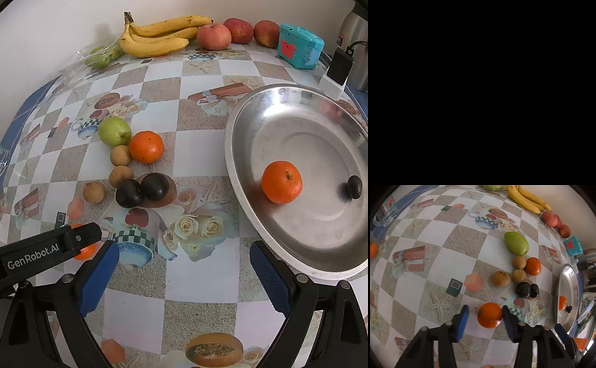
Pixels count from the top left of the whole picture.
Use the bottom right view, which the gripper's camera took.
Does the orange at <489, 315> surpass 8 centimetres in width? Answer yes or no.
no
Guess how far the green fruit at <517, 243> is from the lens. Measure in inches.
around 5.1 inches
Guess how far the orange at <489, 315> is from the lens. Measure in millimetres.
around 103 millimetres
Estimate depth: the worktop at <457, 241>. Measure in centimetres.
around 13.5 centimetres
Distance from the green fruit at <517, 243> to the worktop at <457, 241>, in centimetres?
around 10.3 centimetres
